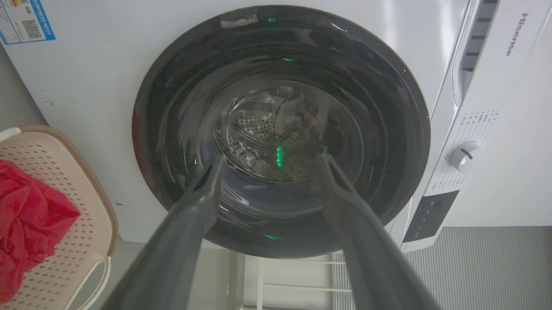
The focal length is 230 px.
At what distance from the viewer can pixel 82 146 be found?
1.510ft

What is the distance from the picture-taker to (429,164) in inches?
17.64

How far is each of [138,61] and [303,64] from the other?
0.848 ft

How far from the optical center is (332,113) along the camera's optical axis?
1.235ft

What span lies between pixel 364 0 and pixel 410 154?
23.4cm

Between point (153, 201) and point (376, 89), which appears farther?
point (153, 201)

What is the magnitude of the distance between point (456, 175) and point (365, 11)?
39.3 cm

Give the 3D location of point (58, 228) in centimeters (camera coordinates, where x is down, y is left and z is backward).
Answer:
(13.9, 40.7, -41.6)

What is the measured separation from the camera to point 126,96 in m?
0.388

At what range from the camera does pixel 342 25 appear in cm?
27.8

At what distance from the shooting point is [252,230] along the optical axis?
50.4cm

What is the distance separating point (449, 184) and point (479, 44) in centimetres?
29.0

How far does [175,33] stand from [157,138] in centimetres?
17.3

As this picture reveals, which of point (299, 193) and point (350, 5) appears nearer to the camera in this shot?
point (350, 5)

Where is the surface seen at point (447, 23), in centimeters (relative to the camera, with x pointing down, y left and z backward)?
(-17.5, -22.8, -29.1)

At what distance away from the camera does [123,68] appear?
14.19 inches

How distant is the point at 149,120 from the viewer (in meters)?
0.370

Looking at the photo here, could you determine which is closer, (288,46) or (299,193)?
(288,46)

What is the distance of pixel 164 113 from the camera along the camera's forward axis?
0.364 m

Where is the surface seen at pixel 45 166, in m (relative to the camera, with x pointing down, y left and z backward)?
(0.020, 0.403, -0.385)

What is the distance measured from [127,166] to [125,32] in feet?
0.879
